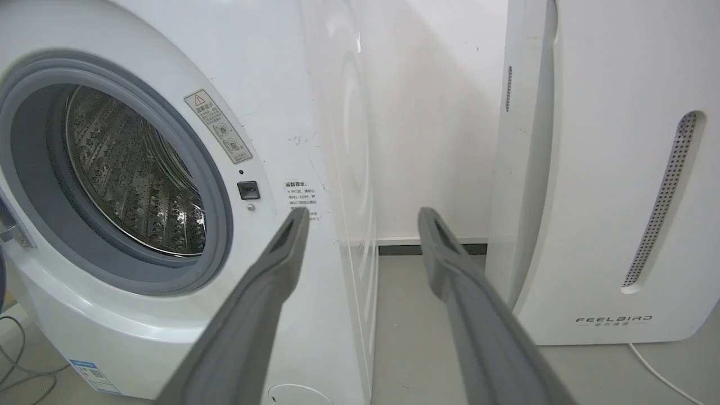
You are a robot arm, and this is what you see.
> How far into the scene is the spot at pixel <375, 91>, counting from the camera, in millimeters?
710
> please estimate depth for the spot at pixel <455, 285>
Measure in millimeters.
80
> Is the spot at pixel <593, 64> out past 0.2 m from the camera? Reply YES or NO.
YES.
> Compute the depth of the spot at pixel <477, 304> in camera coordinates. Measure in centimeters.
7.2
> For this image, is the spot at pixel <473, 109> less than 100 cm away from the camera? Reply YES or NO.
YES.
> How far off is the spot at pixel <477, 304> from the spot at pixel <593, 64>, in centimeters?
43.6
